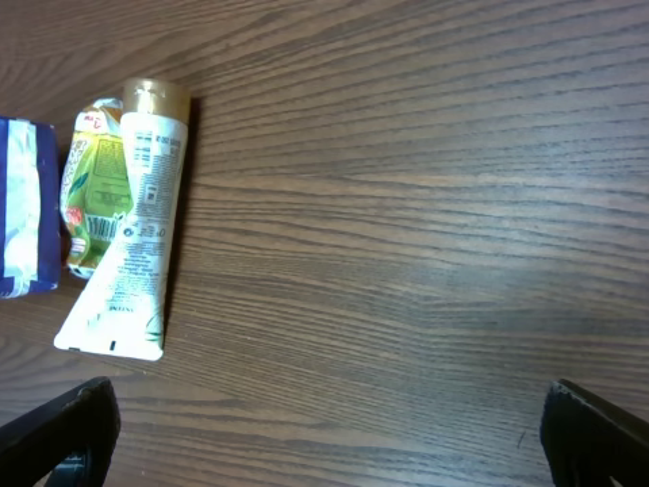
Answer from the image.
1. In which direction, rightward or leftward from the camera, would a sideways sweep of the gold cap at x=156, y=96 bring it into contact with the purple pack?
Leftward
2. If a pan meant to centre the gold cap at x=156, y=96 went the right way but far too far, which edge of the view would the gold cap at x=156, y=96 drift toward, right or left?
Right
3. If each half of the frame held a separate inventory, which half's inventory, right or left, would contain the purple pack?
Left
